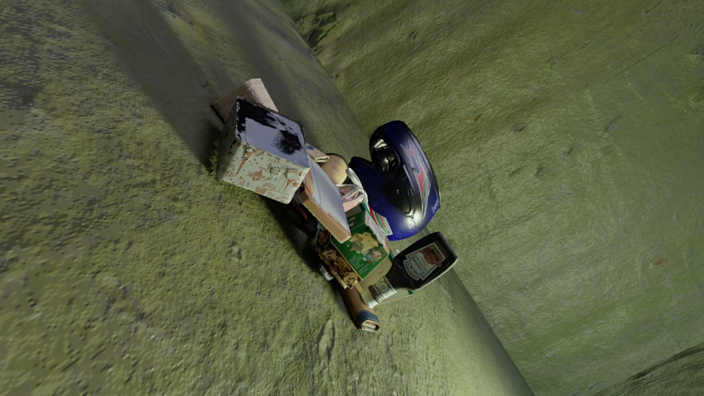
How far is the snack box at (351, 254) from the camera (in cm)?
95.1
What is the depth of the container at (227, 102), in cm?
96.1
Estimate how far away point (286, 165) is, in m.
0.815
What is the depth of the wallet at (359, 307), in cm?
99.6
